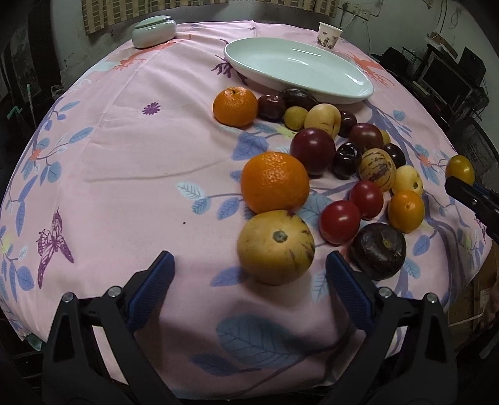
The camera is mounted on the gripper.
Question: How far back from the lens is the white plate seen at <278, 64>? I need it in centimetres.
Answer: I'd say 27.8 centimetres.

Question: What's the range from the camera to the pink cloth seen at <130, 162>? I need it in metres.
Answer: Its depth is about 0.156 metres.

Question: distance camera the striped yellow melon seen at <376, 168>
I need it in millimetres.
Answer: Close to 139 millimetres.

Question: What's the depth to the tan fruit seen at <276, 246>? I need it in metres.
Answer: About 0.099 metres.

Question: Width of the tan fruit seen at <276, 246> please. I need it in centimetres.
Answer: Somewhere near 4.3 centimetres.

